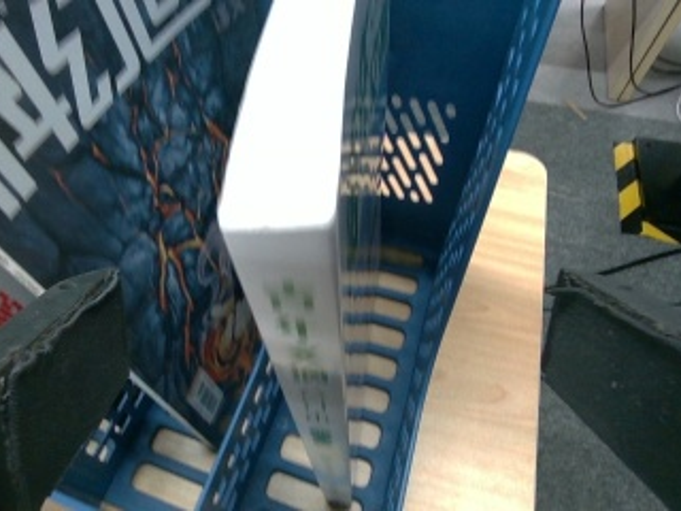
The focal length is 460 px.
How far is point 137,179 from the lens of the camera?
0.183 metres

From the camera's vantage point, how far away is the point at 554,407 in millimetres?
959

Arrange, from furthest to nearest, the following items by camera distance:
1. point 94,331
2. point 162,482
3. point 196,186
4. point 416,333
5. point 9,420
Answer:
point 416,333, point 162,482, point 196,186, point 94,331, point 9,420

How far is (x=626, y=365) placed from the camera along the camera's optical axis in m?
0.077

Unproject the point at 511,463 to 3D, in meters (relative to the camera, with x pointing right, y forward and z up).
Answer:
(0.105, 0.296, -0.128)

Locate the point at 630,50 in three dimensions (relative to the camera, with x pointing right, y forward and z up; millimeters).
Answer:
(791, 1344, 564)

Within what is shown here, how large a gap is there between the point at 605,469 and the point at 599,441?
0.048 m

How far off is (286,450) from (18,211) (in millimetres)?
222

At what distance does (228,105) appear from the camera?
24.4cm

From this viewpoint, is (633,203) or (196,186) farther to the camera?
(633,203)

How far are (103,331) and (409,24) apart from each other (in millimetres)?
228

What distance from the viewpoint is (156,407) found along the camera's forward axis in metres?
0.300

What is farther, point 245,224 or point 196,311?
point 196,311

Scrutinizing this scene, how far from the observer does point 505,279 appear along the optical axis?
372 millimetres

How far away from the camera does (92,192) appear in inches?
6.36

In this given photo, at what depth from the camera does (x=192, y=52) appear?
8.11 inches

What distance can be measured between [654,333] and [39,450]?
0.089 metres

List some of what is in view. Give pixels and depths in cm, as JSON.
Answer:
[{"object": "book", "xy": [303, 213], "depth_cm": 6.6}]
